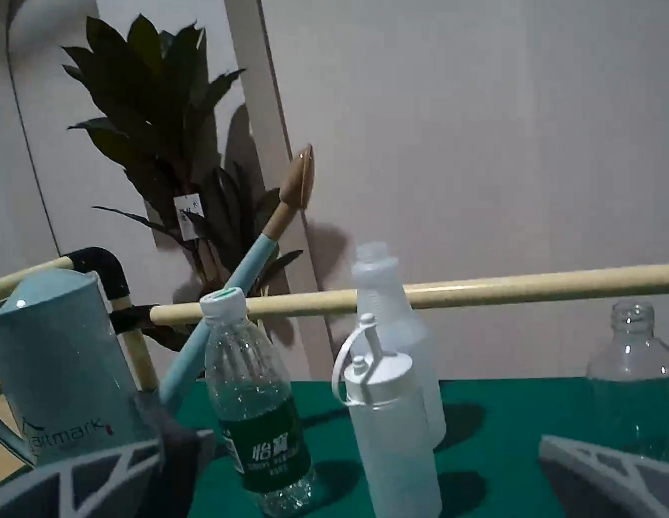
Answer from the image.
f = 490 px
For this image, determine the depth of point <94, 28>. 1.18 m or so.
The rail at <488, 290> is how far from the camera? Somewhere near 0.46 m.
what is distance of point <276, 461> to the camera About 0.36 m.
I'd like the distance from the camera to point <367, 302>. The camera is 0.40 m from point <367, 302>.
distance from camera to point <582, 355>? That's 1.26 m.
